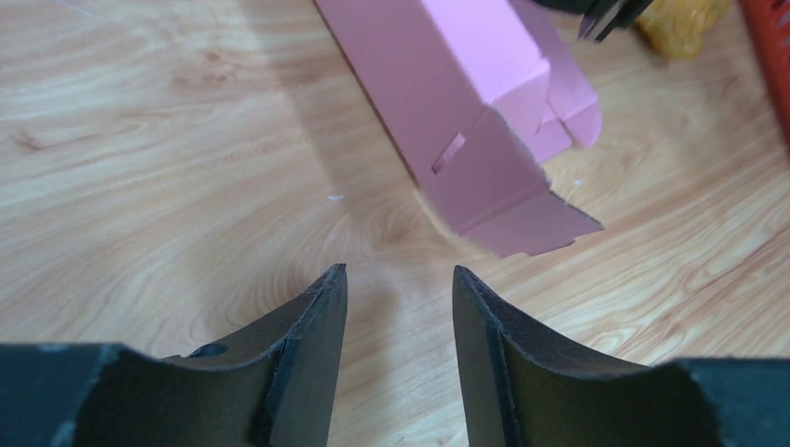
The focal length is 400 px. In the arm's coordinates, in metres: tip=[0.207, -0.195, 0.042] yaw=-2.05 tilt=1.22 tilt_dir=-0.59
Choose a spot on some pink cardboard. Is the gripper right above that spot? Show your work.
Pink cardboard: at (481, 93)
Going straight down, the gripper lands at: (375, 288)
Error right in the image ≈ 0.009 m
Error up in the image ≈ 0.045 m
Image right, in the arm's axes = (cos(yaw), sin(yaw)) = (cos(-2.05), sin(-2.05)) = (-0.461, -0.887)
Image up, in the arm's axes = (-sin(yaw), cos(yaw)) = (0.887, -0.461)
Move = error right * image right + error up * image up = 0.009 * (-0.461, -0.887) + 0.045 * (0.887, -0.461) = (0.036, -0.029) m
New position = tip + move = (0.207, -0.195) + (0.036, -0.029) = (0.243, -0.224) m
Distance to move = sqrt(0.036^2 + (-0.029)^2) = 0.046 m
Lined up (within 0.02 m)? 0.046 >= 0.02, so no
